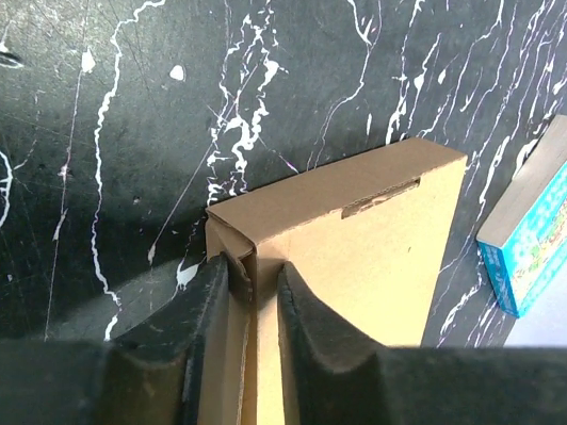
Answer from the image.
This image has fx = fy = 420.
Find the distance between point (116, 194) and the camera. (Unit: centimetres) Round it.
13 centimetres
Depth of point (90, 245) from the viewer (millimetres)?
127 millimetres
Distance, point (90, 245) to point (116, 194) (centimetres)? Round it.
2 centimetres
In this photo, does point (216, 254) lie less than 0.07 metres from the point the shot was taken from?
no
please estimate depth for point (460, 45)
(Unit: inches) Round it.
9 inches
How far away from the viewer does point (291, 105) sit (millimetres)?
161 millimetres
